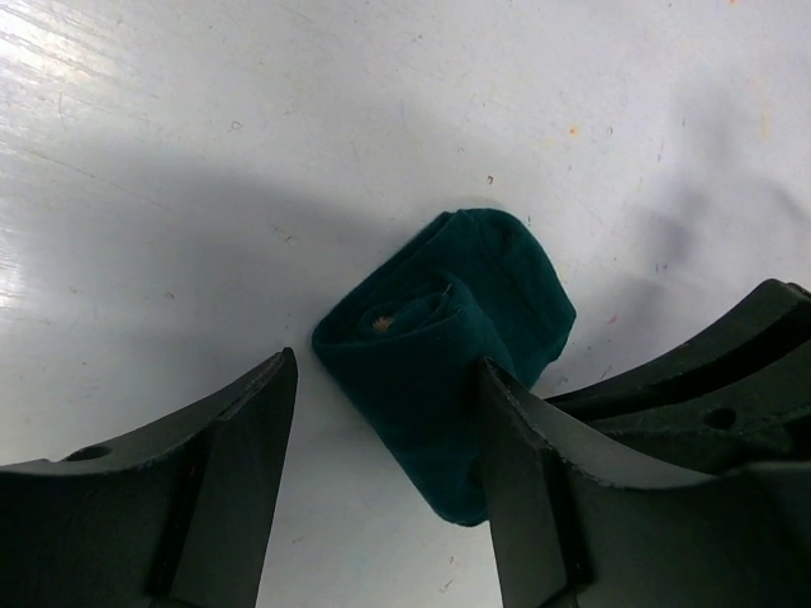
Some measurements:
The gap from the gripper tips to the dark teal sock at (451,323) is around 2.4 cm.
